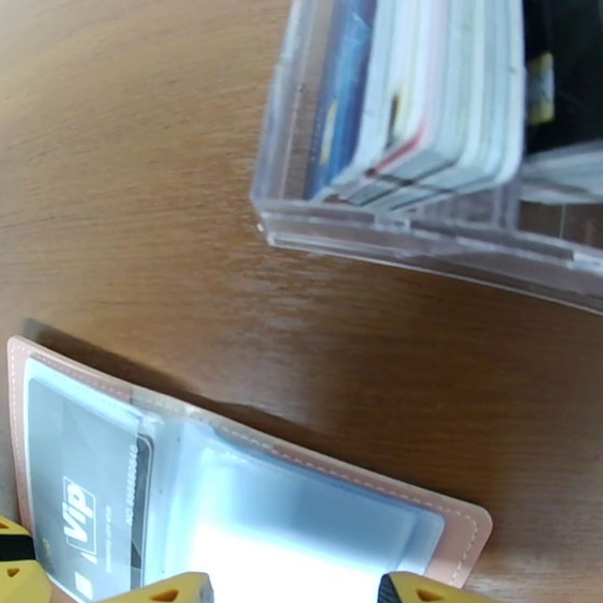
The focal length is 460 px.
1. With the camera turning leftward, would whatever is at the centre of the current view leave the shot earlier or later than the black credit card at pixel <88, 462>?
Earlier
2. Suppose a robot must pull the black credit card at pixel <88, 462>, not push it, so it lines up with the image centre. Which side of the black credit card at pixel <88, 462> should the gripper hold, left or right?
Right
